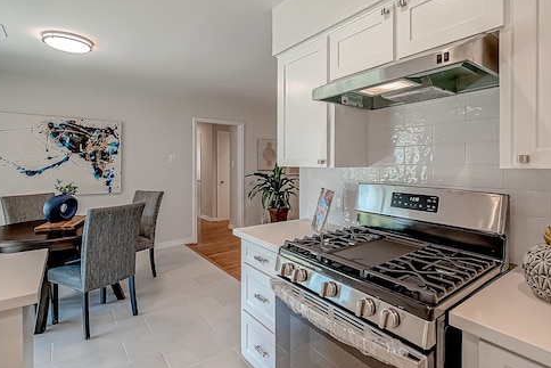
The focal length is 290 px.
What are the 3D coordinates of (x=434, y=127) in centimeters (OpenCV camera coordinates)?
(84, -30, 147)

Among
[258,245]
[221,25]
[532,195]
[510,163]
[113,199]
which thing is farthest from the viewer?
[113,199]

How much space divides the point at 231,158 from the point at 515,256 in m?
5.09

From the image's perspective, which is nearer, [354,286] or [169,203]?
[354,286]

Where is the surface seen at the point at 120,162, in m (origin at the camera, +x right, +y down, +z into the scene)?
(-2.20, -0.33, 4.41)

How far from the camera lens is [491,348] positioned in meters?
0.81

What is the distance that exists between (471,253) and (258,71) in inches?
117

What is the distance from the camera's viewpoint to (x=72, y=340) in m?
2.40

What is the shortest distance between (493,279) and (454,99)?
2.75 feet

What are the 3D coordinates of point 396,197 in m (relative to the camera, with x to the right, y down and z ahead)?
(0.67, 0.07, 1.57)

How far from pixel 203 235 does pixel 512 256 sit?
5.02 metres

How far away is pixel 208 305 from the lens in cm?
285

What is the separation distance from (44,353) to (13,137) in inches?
108

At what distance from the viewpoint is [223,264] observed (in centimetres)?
397

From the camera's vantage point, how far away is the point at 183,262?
13.4 feet

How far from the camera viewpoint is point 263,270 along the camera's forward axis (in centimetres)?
171

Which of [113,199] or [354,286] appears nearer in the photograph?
[354,286]

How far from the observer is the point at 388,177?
1.71 meters

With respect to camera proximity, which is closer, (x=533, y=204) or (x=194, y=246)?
(x=533, y=204)

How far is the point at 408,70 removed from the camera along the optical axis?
106 centimetres

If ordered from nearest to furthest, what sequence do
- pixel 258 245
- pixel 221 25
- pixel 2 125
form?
pixel 258 245, pixel 221 25, pixel 2 125

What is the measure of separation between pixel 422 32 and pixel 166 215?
14.6 feet

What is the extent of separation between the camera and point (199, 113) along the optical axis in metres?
4.97
